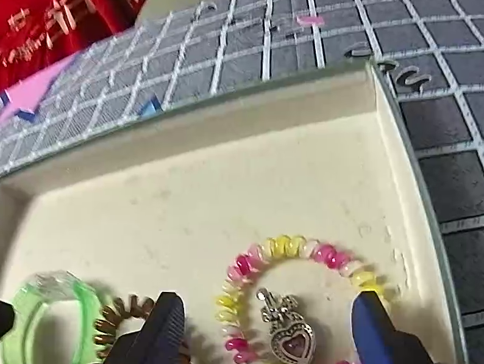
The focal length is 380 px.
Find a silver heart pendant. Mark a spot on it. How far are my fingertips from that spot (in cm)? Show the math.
Where the fingertips would meet: pixel (269, 311), depth ≈ 12.9 cm
Silver heart pendant: pixel (294, 342), depth ≈ 13.9 cm
Ahead = object depth − fingertip depth = 13.9 − 12.9 = 1.0 cm
Right of the fingertips ≈ 1.0 cm
Down from the fingertips ≈ 1.6 cm
Total distance = √(ahead² + right² + down²) = √(1.0² + 1.0² + 1.6²) = 2.1 cm
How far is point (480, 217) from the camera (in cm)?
14.8
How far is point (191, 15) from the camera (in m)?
0.354
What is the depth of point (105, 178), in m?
0.239
